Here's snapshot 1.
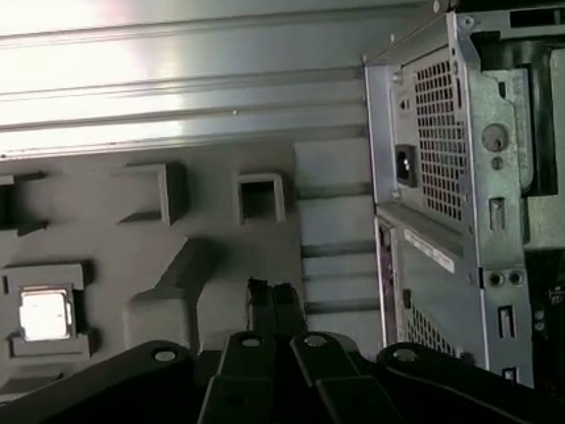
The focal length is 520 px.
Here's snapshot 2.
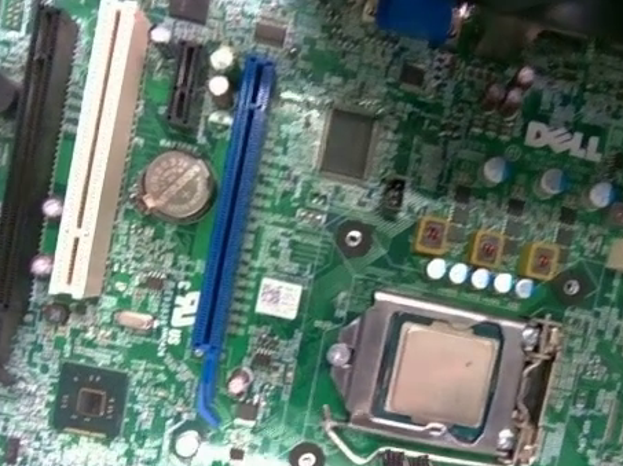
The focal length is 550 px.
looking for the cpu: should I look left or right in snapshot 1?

left

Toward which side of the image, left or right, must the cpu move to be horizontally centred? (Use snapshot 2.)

left

